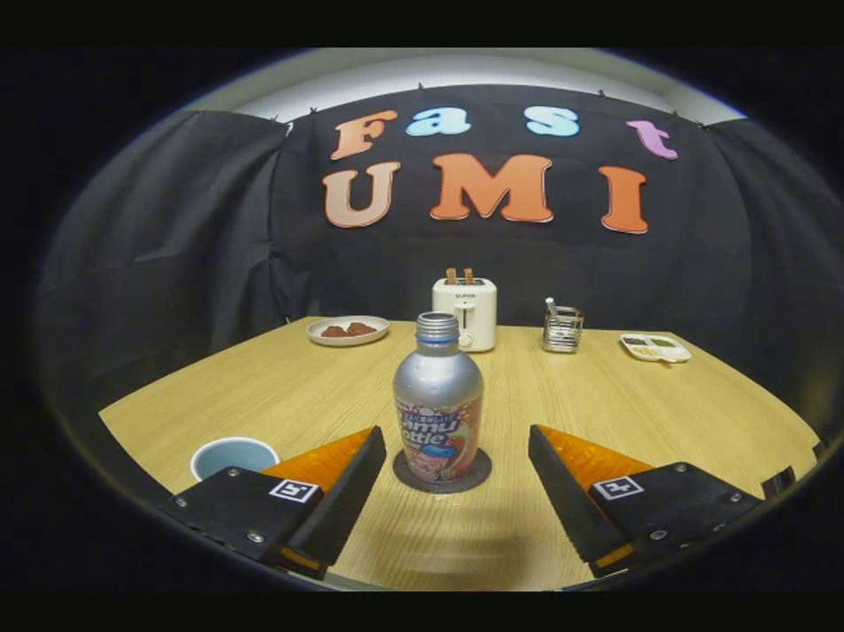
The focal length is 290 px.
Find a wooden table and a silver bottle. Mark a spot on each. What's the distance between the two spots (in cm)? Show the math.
Wooden table: at (654, 409), depth ≈ 33.7 cm
Silver bottle: at (438, 411), depth ≈ 19.3 cm
Gap across the image ≈ 31.7 cm
Depth gap = 33.7 - 19.3 = 14.4 cm
Total distance = √(gap across the image² + depth gap²) = √(31.7² + 14.4²) = 34.8 cm
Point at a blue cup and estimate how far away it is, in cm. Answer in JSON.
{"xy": [232, 457], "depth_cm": 16.1}
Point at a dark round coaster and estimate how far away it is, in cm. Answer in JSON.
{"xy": [444, 485], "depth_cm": 23.8}
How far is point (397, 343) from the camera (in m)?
0.642
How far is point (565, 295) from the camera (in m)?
0.757
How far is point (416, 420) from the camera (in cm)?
20.0
